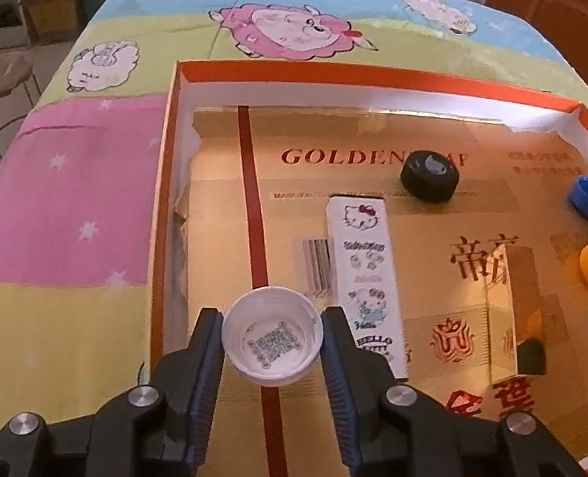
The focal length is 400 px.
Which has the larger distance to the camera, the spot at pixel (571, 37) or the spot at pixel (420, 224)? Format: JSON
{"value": "spot at pixel (571, 37)"}
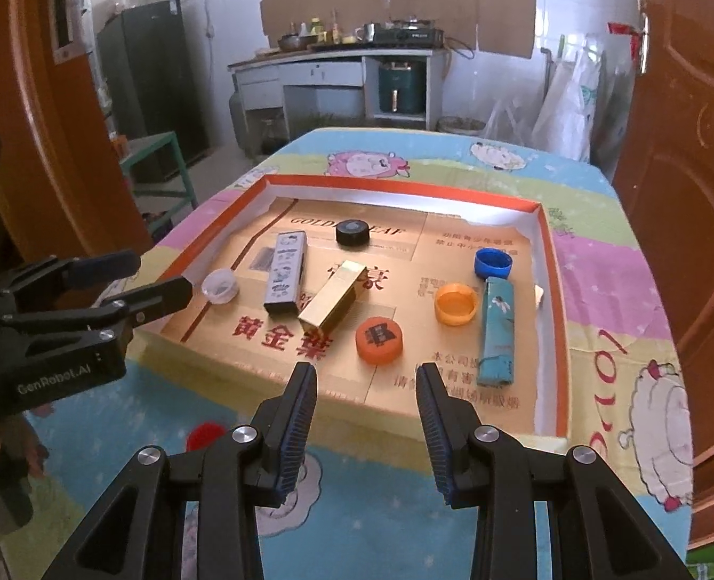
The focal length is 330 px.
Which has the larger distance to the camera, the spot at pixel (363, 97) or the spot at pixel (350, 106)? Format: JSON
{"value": "spot at pixel (350, 106)"}
